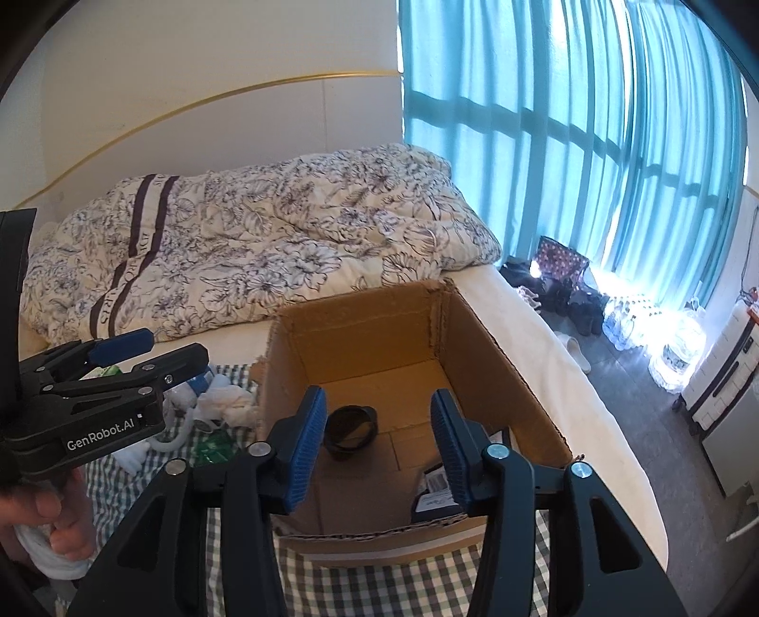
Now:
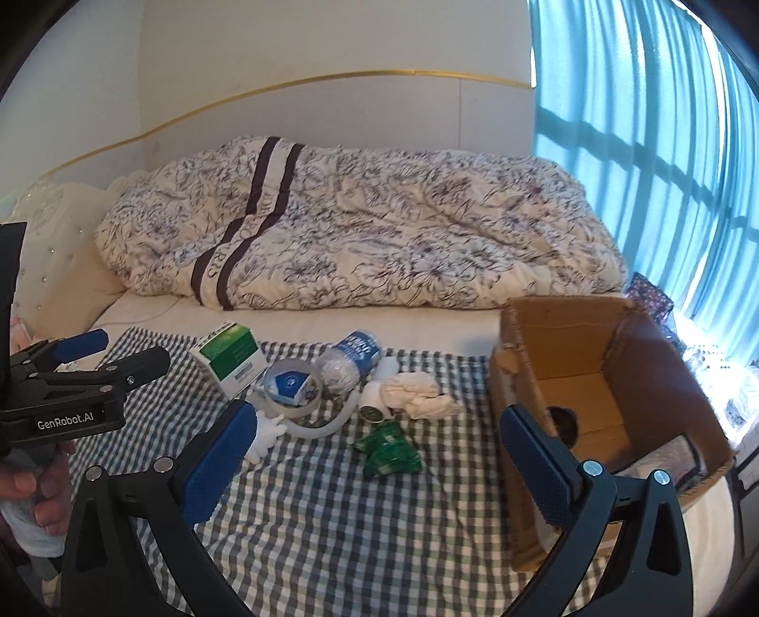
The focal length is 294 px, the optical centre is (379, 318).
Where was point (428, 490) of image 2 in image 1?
hidden
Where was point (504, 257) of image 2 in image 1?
[334, 256]
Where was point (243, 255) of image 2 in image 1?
[125, 297]
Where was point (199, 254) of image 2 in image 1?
[94, 302]
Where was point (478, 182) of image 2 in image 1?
[321, 184]
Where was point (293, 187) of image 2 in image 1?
[167, 222]
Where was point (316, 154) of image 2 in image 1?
[186, 184]
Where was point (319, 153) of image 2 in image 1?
[189, 183]
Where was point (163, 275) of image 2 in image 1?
[70, 328]
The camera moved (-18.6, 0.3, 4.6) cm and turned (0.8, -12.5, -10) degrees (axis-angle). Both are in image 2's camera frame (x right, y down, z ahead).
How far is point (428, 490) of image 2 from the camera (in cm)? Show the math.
In image 1: hidden, so can't triangulate
Depth ~ 27.8 cm
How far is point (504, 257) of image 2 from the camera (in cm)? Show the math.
In image 1: (334, 256)
Lens distortion: too large to triangulate
Depth ~ 52.4 cm
